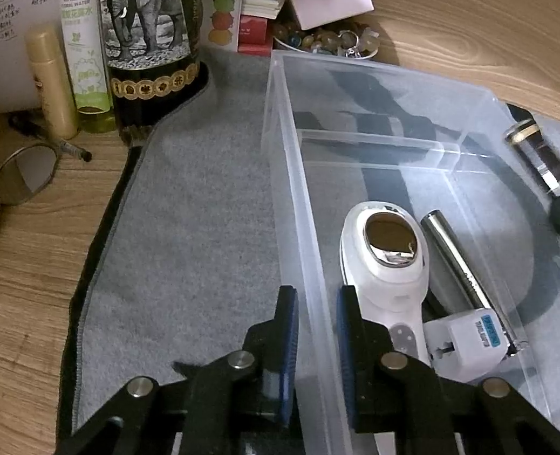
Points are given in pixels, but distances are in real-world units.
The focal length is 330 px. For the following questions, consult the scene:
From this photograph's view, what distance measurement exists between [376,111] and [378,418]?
195 mm

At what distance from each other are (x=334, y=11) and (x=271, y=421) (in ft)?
1.003

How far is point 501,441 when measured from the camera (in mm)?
44

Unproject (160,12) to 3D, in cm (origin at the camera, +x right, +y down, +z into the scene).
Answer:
(-7.3, -12.2, 15.3)

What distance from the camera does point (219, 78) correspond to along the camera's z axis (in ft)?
0.802

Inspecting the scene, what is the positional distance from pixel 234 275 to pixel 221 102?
5.47 inches

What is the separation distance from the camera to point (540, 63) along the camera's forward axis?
32.4 cm

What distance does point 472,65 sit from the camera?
349 mm

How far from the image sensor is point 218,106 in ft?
0.775

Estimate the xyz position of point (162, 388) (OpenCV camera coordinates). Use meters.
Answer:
(-0.030, 0.040, 0.072)

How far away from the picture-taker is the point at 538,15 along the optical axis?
268 millimetres

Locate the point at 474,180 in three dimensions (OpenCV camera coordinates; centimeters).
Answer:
(16.4, -3.9, 24.4)

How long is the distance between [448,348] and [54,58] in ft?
1.019

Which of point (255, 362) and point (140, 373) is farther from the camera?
point (140, 373)

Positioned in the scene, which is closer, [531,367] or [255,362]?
[255,362]

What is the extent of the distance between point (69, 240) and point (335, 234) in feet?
0.566

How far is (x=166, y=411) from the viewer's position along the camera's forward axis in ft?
0.218

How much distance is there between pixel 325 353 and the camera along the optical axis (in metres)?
0.084

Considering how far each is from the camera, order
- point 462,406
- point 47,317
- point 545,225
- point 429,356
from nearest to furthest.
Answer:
point 462,406, point 429,356, point 47,317, point 545,225

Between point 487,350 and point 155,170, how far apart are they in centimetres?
21.1

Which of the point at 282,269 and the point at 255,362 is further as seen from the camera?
the point at 282,269

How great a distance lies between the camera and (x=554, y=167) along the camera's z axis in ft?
0.471

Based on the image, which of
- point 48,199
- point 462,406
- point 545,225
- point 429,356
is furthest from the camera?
point 545,225
